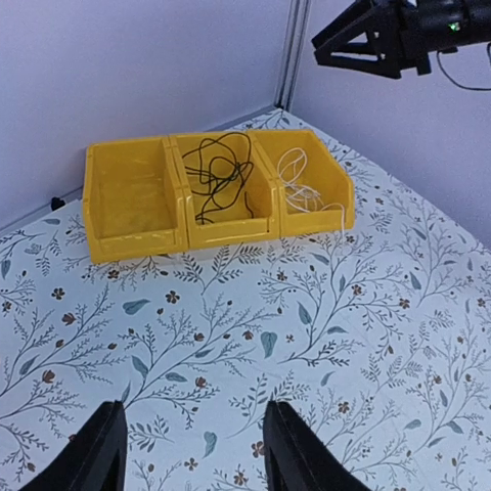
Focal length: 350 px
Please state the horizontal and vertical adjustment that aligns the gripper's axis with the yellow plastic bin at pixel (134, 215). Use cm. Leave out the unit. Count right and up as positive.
-8.7, -9.2

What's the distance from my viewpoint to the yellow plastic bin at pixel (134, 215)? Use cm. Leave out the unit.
49.4

